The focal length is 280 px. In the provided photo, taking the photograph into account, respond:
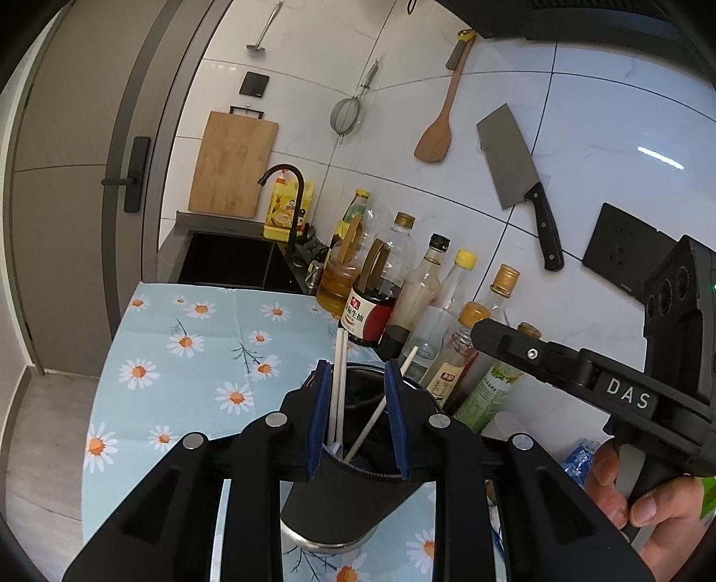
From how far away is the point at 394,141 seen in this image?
2.053ft

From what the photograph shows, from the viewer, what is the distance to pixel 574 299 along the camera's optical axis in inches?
10.95

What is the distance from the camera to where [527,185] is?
0.324m

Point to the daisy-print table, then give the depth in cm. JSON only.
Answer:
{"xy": [188, 340], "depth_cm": 37.6}

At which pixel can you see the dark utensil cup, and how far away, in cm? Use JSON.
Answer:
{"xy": [345, 497], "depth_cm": 13.3}

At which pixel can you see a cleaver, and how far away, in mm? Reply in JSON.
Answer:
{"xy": [515, 179], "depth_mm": 344}

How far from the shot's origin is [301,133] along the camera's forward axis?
0.866 m

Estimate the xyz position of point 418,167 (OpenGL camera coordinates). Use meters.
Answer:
(0.129, 0.292, -0.553)

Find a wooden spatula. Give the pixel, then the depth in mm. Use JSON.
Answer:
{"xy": [436, 134], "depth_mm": 487}

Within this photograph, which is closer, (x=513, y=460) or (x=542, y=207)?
(x=513, y=460)

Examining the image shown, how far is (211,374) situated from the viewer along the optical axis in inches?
13.37

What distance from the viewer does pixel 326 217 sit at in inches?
37.35

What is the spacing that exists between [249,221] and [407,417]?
3.320 ft

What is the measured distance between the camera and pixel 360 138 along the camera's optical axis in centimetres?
78.6

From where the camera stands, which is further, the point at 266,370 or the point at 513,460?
the point at 266,370

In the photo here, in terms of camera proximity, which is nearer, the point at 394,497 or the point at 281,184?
the point at 394,497

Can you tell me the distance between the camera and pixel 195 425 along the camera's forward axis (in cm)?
25.8

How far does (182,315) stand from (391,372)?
1.470 feet

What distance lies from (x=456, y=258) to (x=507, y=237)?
0.305 feet

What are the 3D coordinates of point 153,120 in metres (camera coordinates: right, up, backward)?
(-0.715, 0.621, -0.601)

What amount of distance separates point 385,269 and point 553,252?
0.292 m

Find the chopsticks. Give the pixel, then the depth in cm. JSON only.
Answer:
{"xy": [339, 385], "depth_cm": 17.7}
